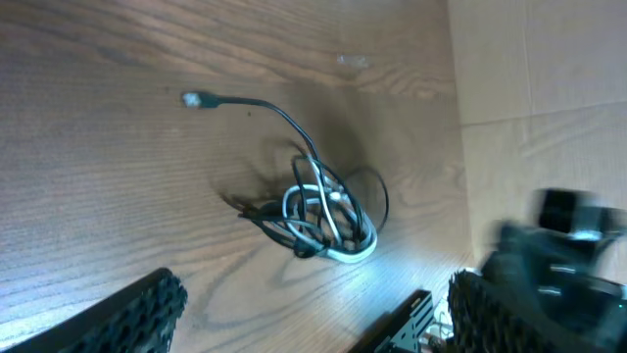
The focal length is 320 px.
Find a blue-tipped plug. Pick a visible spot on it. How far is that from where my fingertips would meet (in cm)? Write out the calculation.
Where the fingertips would meet: pixel (312, 289), depth ≈ 9.5 cm
Blue-tipped plug: pixel (199, 99), depth ≈ 29.8 cm
Ahead = object depth - fingertip depth = 29.8 - 9.5 = 20.3 cm
Right of the fingertips ≈ -10.9 cm
Down from the fingertips ≈ -10.6 cm
Total distance = √(ahead² + right² + down²) = √(20.3² + (-10.9)² + (-10.6)²) = 25.4 cm
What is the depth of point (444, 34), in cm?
82.3
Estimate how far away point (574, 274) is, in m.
0.25
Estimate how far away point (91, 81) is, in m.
0.23
